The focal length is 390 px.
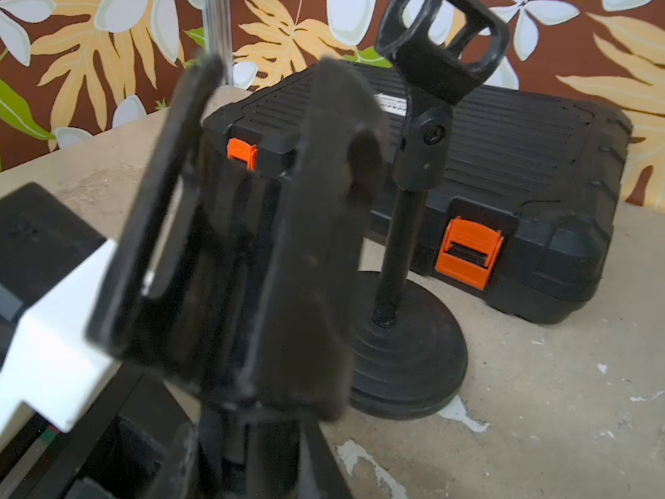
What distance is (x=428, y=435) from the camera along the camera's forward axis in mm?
261

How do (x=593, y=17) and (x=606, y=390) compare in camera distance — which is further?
(x=593, y=17)

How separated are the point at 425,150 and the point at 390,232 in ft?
0.185

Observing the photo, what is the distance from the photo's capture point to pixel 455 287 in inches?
14.00

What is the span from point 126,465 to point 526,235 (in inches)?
10.64

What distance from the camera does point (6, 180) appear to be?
1.382 feet

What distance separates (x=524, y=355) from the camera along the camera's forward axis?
0.315m

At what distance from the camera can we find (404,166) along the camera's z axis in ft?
0.697

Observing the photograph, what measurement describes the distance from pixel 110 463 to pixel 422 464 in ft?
0.582

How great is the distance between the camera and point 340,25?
1.924ft

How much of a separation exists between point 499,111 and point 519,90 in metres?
0.074

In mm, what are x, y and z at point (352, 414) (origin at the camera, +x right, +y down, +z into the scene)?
(9, 97, 263)

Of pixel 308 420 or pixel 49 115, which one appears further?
pixel 49 115

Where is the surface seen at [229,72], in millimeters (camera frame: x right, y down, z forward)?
(-207, -334, 744)

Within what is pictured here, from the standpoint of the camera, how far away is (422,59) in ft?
0.563

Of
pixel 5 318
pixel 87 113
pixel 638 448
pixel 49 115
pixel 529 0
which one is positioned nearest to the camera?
pixel 5 318

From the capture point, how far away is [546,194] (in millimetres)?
321

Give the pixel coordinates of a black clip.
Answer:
[290,237]
